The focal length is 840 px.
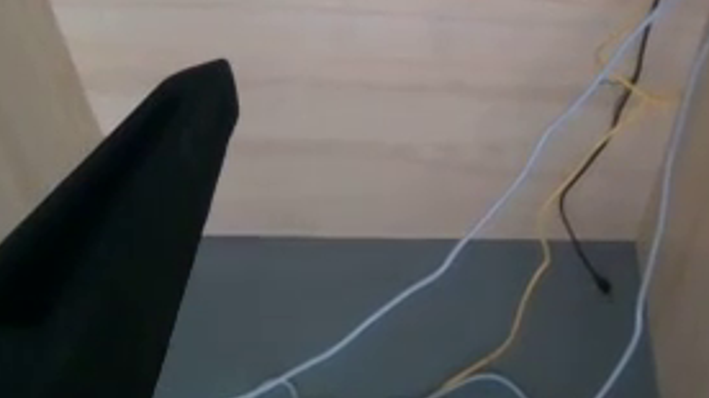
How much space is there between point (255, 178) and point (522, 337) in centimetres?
41.2

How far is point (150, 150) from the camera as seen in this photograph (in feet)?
0.363

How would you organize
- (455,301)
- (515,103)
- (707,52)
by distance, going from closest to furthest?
(707,52) < (515,103) < (455,301)

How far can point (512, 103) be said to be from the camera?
3.404 feet

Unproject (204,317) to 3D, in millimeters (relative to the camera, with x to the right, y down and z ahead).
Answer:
(-190, 156, 1220)

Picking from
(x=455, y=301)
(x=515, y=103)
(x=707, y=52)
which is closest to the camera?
(x=707, y=52)

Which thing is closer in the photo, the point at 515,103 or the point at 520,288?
the point at 515,103

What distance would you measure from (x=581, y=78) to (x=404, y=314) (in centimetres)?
40.6

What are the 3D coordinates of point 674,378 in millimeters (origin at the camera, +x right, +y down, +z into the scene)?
(399, 227, 1042)

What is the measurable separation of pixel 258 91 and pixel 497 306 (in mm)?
433

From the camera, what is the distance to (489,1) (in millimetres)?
919

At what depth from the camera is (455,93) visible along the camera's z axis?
3.378ft

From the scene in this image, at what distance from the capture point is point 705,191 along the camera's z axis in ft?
2.985

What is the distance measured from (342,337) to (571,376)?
1.000 feet

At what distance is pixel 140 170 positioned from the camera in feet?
0.358

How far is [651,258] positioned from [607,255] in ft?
0.303

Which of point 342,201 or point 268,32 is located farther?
point 342,201

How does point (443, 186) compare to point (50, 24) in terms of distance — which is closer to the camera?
point (50, 24)

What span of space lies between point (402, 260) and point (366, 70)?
1.070 ft

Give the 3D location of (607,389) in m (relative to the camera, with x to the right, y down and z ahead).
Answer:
(0.332, 0.250, 1.106)

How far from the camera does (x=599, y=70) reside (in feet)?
3.218

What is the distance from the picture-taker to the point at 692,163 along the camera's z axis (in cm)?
96.0

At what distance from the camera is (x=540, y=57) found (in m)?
0.973
